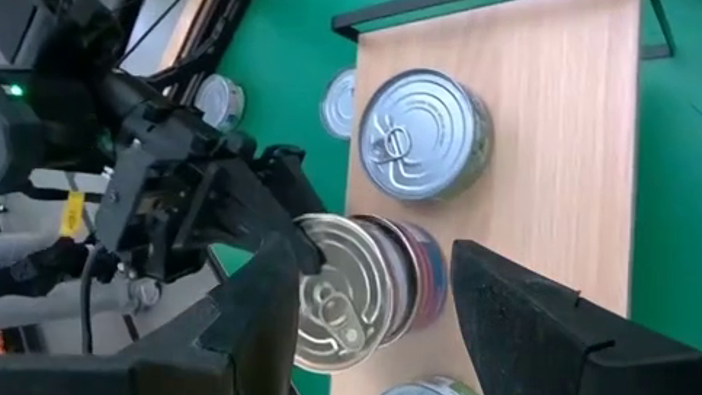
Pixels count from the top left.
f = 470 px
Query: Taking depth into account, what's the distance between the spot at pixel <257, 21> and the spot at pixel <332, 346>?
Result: 570 mm
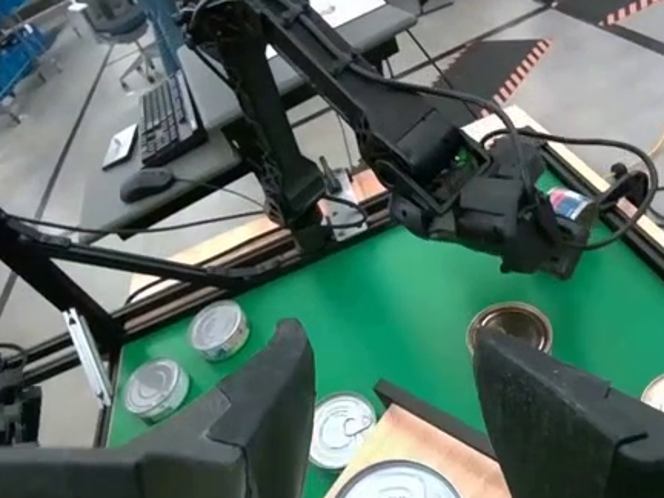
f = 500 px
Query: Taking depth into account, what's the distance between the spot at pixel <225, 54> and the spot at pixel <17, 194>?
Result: 3850 mm
